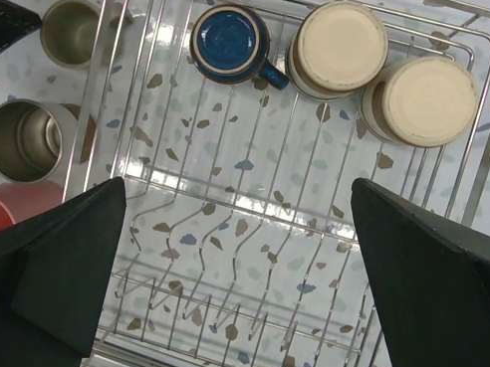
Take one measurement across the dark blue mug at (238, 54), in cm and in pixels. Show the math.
Physical size ≈ 5.7 cm
Edge pixels: (236, 83), (242, 6)
Size in the image = √((242 - 236)² + (83 - 6)²) = 77 px
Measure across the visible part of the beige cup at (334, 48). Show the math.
Physical size ≈ 6.4 cm
Edge pixels: (305, 19), (367, 82)
Size in the image = √((367 - 305)² + (82 - 19)²) = 88 px
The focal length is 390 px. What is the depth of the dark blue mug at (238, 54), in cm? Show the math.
Depth = focal length · physical size / size in the image = 390 · 5.7 / 77 = 28.9 cm
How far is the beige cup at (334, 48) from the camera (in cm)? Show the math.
Depth = focal length · physical size / size in the image = 390 · 6.4 / 88 = 28.4 cm
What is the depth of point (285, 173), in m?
0.406
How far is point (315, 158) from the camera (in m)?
0.401
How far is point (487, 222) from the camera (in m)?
0.387
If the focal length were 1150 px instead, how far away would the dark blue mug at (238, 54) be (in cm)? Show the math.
Depth = focal length · physical size / size in the image = 1150 · 5.7 / 77 = 85.1 cm
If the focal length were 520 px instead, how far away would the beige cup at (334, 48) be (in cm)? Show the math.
Depth = focal length · physical size / size in the image = 520 · 6.4 / 88 = 37.8 cm
